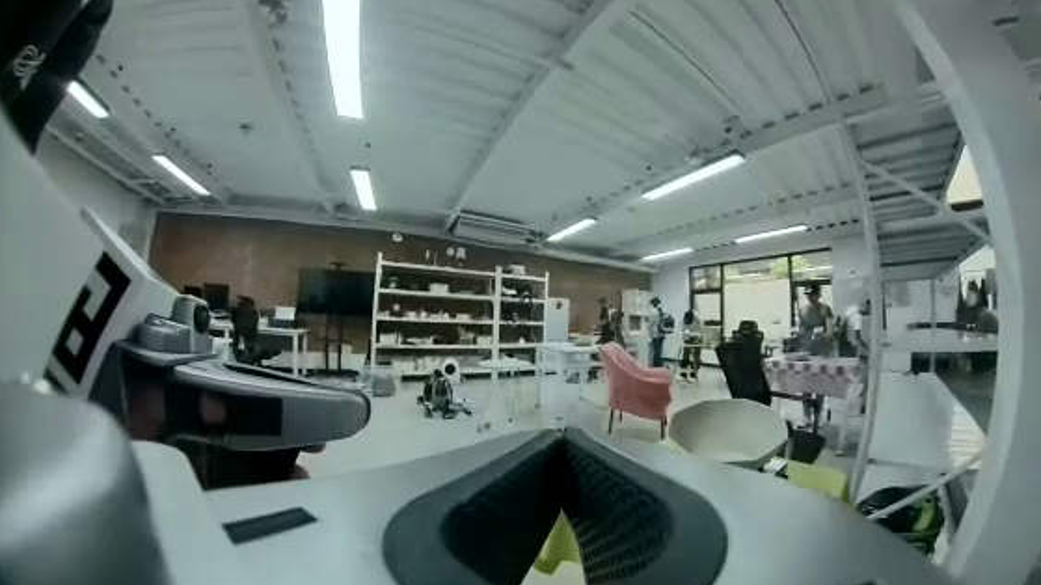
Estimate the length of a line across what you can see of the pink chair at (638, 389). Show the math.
Physical span ≈ 57.3 cm
Opposite edges: (608, 389), (671, 389)
Apparent span = 671 − 608 = 63 px
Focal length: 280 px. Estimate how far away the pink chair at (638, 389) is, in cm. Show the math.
Distance from the camera = focal length × physical span ÷ apparent span = 280 × 57.3 ÷ 63 = 254.7 cm
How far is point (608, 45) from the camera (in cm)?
152.8
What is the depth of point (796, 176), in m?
2.766
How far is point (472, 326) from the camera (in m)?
4.717
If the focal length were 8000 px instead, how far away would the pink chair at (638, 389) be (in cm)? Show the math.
Distance from the camera = focal length × physical span ÷ apparent span = 8000 × 57.3 ÷ 63 = 7276.2 cm
